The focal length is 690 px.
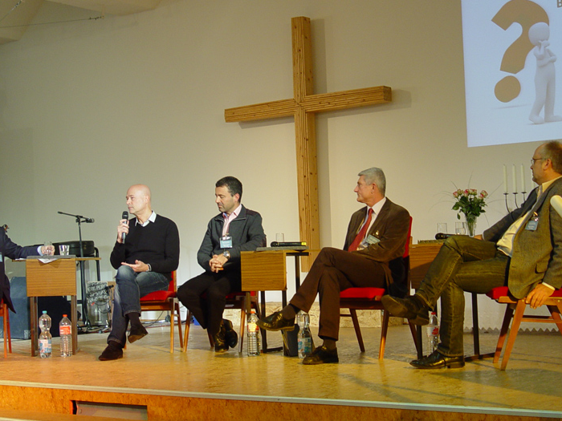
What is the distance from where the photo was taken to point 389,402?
2.70 metres

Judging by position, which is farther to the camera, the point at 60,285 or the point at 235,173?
the point at 235,173

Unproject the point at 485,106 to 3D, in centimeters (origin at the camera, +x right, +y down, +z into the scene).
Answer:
(165, -84, 560)

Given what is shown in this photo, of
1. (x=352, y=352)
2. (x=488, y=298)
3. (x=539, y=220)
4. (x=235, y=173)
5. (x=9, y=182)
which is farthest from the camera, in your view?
(x=9, y=182)

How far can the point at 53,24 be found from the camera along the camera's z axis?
27.2 feet

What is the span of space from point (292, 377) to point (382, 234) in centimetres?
104

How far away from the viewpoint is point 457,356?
3.49 m

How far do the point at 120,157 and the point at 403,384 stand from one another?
5.38 m

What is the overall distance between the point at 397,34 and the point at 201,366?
355 cm

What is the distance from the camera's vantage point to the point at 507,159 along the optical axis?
217 inches

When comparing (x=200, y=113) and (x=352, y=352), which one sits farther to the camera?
(x=200, y=113)

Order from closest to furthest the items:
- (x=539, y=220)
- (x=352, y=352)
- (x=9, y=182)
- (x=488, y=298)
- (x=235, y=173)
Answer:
(x=539, y=220) → (x=352, y=352) → (x=488, y=298) → (x=235, y=173) → (x=9, y=182)

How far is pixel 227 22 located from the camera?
7.02m

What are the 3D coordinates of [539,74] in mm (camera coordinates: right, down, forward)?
(1992, -1047, 5348)

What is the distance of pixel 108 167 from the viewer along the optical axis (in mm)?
7799

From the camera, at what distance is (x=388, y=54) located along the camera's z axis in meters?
6.05

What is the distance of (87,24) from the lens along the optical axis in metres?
7.99

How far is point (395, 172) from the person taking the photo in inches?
237

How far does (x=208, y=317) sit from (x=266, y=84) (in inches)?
120

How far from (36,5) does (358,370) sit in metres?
6.86

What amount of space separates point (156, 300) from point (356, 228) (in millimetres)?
1406

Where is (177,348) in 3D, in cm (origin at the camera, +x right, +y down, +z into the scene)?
(-72, 97, 482)
